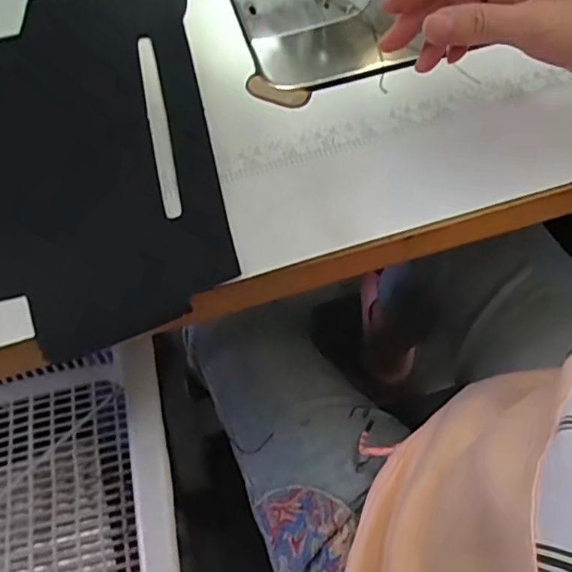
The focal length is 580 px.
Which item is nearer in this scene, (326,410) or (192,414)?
(326,410)

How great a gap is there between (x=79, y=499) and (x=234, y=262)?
0.319 m

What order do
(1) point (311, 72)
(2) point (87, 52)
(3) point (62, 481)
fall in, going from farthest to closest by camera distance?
(3) point (62, 481), (1) point (311, 72), (2) point (87, 52)

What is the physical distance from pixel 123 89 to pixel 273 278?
0.179 metres

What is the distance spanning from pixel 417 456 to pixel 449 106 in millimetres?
234

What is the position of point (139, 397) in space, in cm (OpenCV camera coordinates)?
(-10.5, 8.0, 41.5)

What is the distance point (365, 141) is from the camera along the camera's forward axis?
0.363 metres

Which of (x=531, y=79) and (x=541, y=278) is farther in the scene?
(x=541, y=278)

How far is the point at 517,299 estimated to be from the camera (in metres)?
0.503

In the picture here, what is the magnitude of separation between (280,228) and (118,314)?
103mm

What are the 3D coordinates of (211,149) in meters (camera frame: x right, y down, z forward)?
(-0.047, -0.086, 0.363)

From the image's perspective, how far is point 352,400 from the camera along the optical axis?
51.9cm

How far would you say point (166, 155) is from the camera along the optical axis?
1.188 ft

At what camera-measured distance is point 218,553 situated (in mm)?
904

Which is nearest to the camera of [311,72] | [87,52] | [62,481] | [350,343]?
[87,52]

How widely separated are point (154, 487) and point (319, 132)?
0.843ft

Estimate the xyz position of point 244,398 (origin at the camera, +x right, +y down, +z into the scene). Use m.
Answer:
(-0.038, 0.101, 0.521)

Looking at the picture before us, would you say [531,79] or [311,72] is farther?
[311,72]

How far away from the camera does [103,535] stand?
0.498m

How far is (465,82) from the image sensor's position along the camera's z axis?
14.83 inches

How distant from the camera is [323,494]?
44.7cm

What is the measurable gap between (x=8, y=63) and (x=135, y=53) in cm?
9.7

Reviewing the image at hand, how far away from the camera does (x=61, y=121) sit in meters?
0.398
